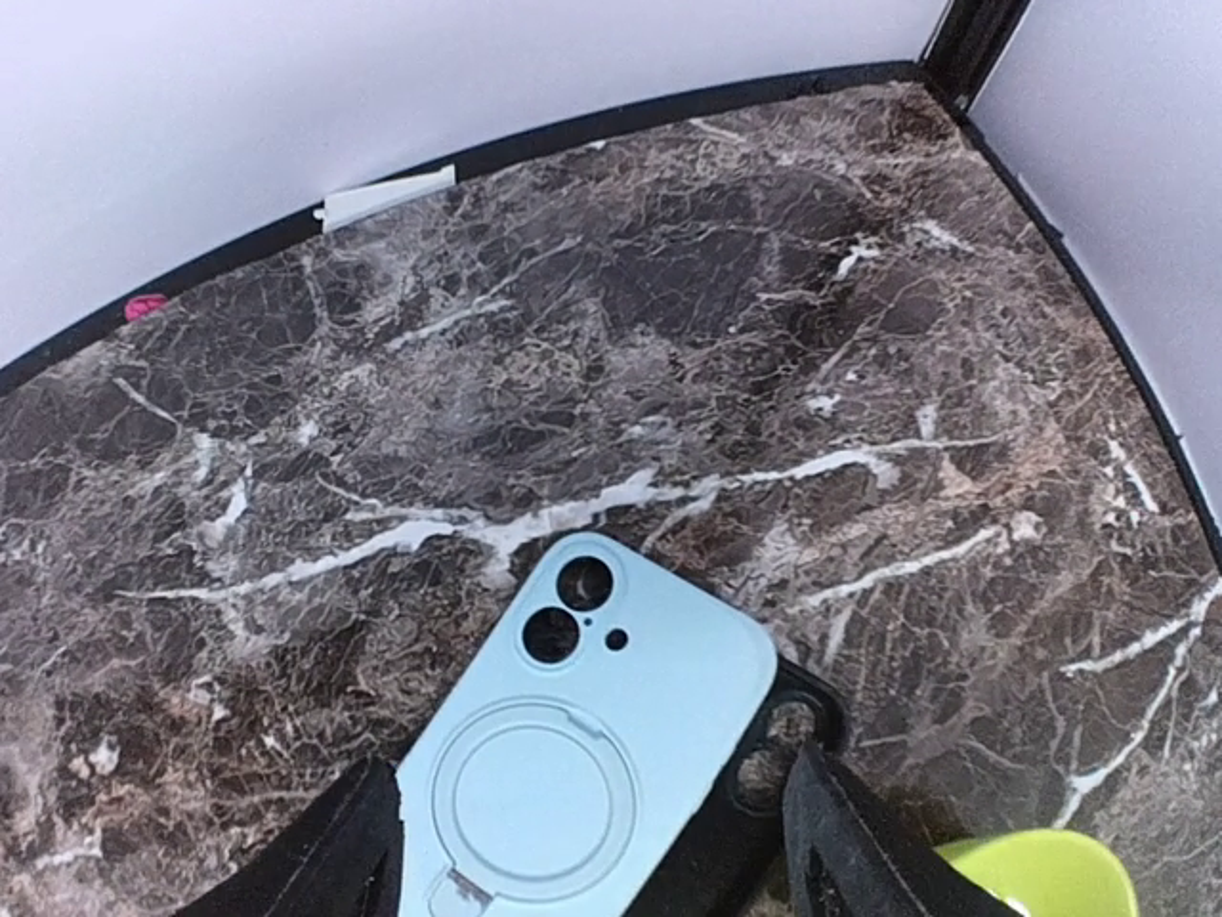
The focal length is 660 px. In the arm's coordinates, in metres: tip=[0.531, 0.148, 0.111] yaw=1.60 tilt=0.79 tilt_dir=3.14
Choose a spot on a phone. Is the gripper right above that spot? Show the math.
Phone: pixel (579, 744)
Where the gripper would land: (588, 747)
Gap right in the image: about -0.002 m
Gap up in the image: about 0.001 m
Image right, in the arm's axes = (cos(yaw), sin(yaw)) = (cos(1.60), sin(1.60)) = (-0.029, 1.000)
Image up, in the arm's axes = (-sin(yaw), cos(yaw)) = (-1.000, -0.029)
Move = gap right * image right + gap up * image up = -0.002 * (-0.029, 1.000) + 0.001 * (-1.000, -0.029) = (-0.001, -0.002) m
Target = tip + move = (0.531, 0.148) + (-0.001, -0.002) = (0.530, 0.146) m
Length of the move = sqrt((-0.001)^2 + (-0.002)^2) = 0.002 m
Lined up (within 0.02 m)? 0.002 < 0.02, so yes
